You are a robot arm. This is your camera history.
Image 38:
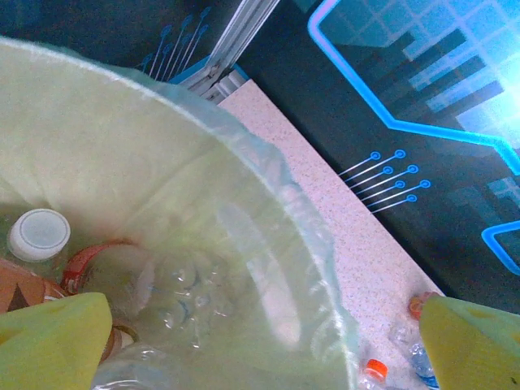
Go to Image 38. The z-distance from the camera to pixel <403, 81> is 469 millimeters.
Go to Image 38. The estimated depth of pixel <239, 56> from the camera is 587 millimeters.
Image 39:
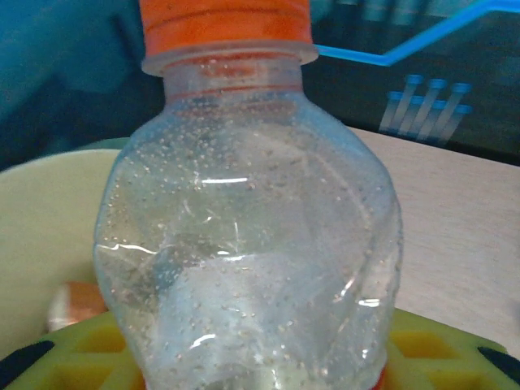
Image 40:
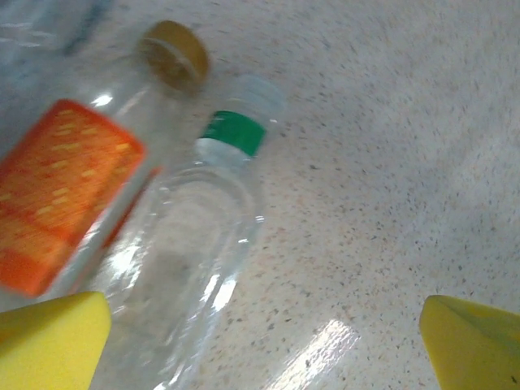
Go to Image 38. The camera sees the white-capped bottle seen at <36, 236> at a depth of 206 millimeters.
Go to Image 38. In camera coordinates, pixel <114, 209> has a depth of 215 millimeters.
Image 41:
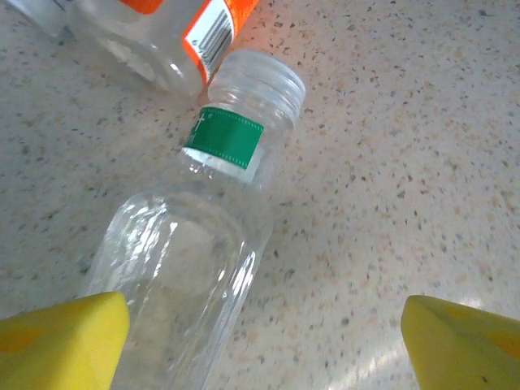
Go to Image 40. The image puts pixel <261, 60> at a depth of 230 millimeters.
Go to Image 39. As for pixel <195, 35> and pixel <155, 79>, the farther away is pixel <155, 79>.
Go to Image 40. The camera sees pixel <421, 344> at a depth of 224 millimeters.
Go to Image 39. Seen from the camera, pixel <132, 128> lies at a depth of 445 millimeters.
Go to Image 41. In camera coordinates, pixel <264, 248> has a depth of 162 millimeters.
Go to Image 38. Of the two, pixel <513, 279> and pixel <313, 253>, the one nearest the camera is pixel <313, 253>.
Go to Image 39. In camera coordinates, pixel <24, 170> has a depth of 246 millimeters.
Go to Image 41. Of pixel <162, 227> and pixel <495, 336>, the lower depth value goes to pixel <495, 336>.
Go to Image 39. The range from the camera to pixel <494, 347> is 62 millimeters.
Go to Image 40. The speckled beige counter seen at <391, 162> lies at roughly 245 millimeters from the camera.
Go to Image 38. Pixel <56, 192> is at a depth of 198 millimeters.
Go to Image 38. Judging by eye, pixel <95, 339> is 88 millimeters from the camera.
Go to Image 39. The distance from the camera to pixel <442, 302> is 452 millimeters.
